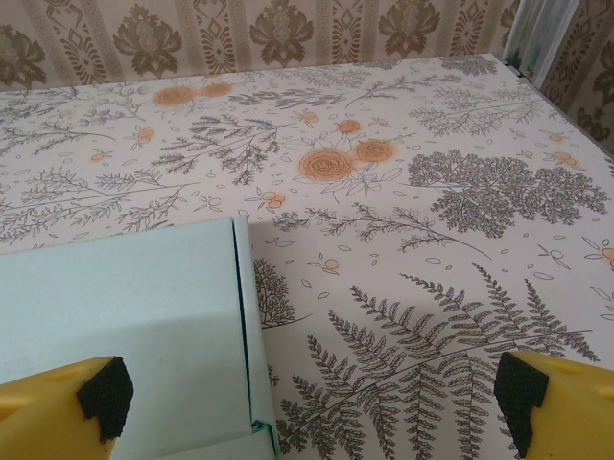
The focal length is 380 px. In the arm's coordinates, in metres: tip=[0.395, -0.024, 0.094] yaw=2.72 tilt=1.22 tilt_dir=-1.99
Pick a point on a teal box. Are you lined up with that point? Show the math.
Teal box: at (163, 299)
Where the gripper would land if lowered straight down: (319, 457)
Error right in the picture ≈ -0.061 m
Error up in the picture ≈ 0.048 m
Picture right, in the arm's axes = (cos(yaw), sin(yaw)) = (cos(2.72), sin(2.72)) = (-0.912, 0.409)
Picture up, in the arm's axes = (-sin(yaw), cos(yaw)) = (-0.409, -0.912)
Move = error right × picture right + error up × picture up = -0.061 × (-0.912, 0.409) + 0.048 × (-0.409, -0.912) = (0.036, -0.069) m
Goal = tip + move = (0.395, -0.024) + (0.036, -0.069) = (0.431, -0.093) m
Length of the move = √(0.036² + (-0.069)²) = 0.078 m
Lined up (within 0.02 m)? 0.078 ≥ 0.02, so no
